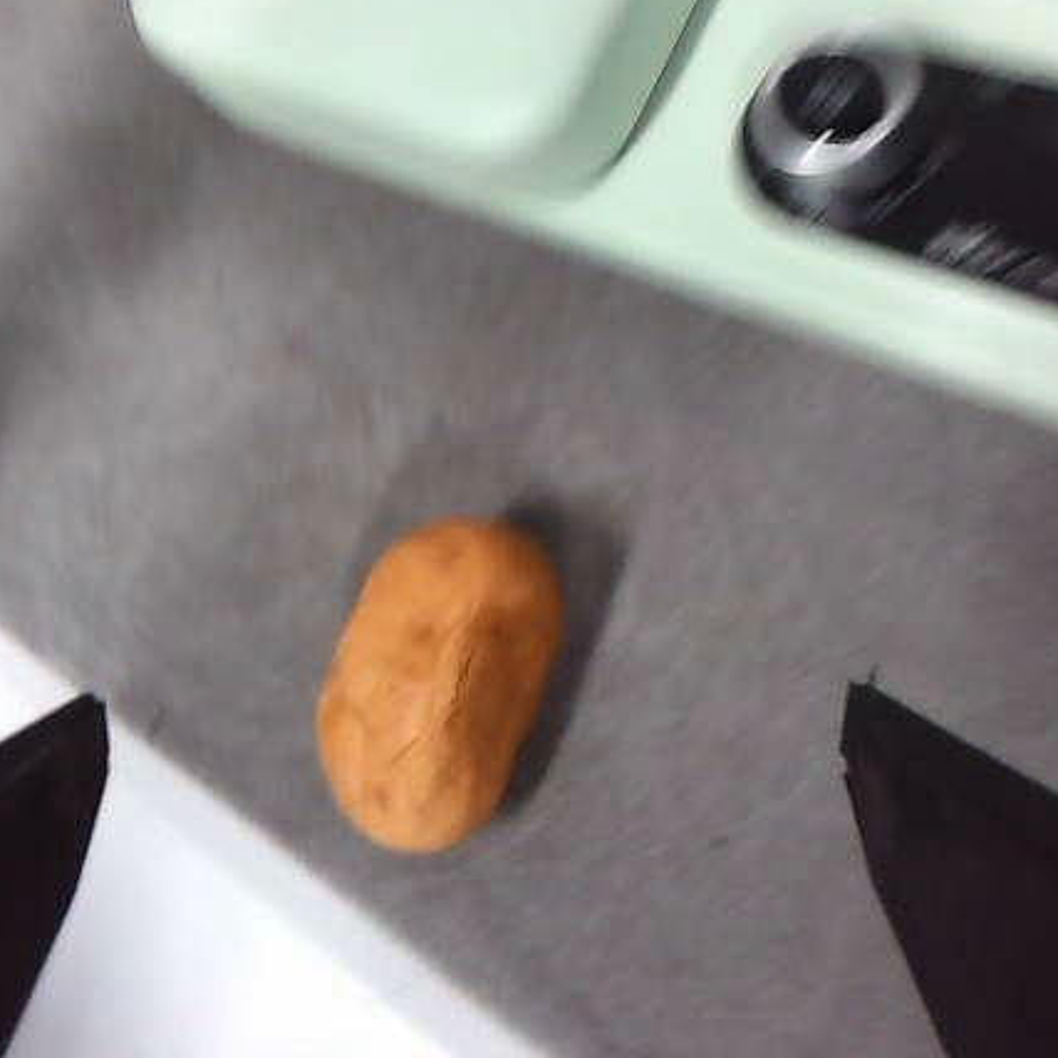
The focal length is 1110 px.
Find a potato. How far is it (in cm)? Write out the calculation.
Position in the image: (439, 677)
Opposite edges: (377, 844), (496, 518)
Size in the image = √((496 - 377)² + (844 - 518)²) = 347 px
True size ≈ 9.3 cm
Depth = focal length × true size / size in the image = 1110 × 9.3 / 347 = 29.7 cm
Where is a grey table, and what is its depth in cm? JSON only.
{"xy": [157, 439], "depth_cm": 40.5}
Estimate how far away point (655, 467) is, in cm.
32.1
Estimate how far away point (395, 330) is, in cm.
37.0
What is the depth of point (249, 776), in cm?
36.0
